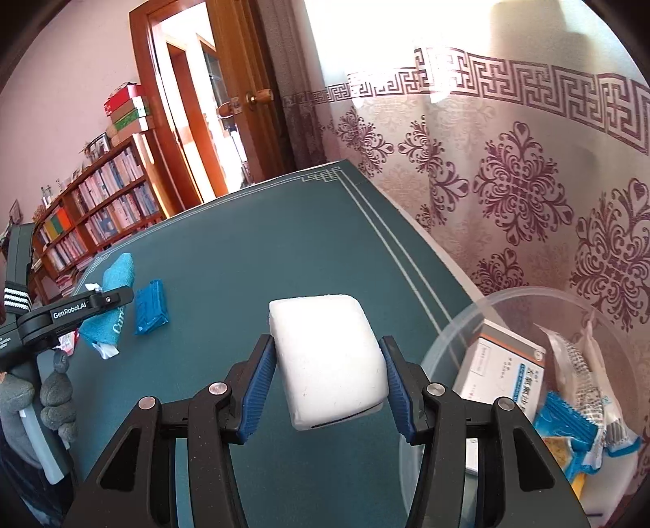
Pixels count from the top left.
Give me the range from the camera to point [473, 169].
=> 20.4 centimeters
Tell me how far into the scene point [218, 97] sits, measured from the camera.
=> 239.6 centimeters
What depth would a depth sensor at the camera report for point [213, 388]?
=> 7.4 centimeters
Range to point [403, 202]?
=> 43.3 centimeters
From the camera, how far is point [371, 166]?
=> 42.1 centimeters
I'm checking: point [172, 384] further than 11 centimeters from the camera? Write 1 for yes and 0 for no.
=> 1
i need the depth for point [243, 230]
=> 37.9 centimeters
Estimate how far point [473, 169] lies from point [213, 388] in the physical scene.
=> 27.2 centimeters
